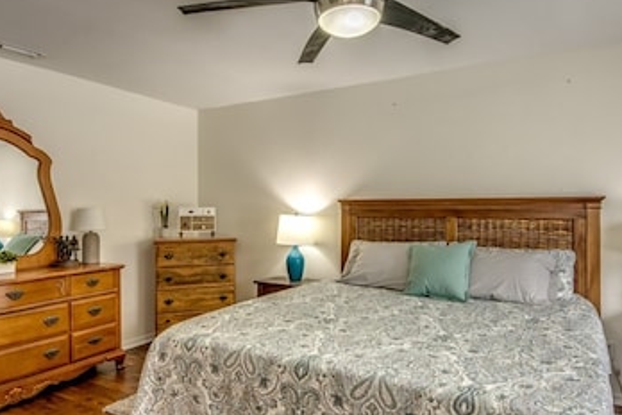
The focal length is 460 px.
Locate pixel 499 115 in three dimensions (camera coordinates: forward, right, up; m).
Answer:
(3.46, 1.47, 0.71)

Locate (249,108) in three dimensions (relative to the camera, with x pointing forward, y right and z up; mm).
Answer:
(4877, -632, 1047)

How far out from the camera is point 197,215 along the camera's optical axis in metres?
4.78

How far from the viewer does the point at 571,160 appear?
3.20 m

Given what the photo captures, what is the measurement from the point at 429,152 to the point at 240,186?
83.6 inches

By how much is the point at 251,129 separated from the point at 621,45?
10.9ft

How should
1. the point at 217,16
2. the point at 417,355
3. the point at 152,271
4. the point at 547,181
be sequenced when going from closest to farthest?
1. the point at 417,355
2. the point at 217,16
3. the point at 547,181
4. the point at 152,271

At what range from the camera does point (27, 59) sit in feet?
11.9

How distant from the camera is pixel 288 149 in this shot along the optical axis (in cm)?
460

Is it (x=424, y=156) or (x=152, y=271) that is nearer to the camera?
(x=424, y=156)

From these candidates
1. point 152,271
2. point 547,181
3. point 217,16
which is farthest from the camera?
point 152,271

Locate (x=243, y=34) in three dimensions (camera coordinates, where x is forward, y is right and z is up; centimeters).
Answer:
(301, -42, 112)

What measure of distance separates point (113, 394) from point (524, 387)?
3.00 m

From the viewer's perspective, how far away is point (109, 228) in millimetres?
4397

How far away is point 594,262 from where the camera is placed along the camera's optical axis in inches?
120

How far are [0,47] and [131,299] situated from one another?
95.8 inches

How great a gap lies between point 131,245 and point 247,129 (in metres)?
1.66

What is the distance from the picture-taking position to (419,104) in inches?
150

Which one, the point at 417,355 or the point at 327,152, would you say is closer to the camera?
the point at 417,355

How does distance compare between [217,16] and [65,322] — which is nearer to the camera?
[217,16]

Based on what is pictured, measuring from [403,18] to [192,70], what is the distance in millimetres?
2233

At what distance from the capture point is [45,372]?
11.0ft

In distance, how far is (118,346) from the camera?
3.92 meters
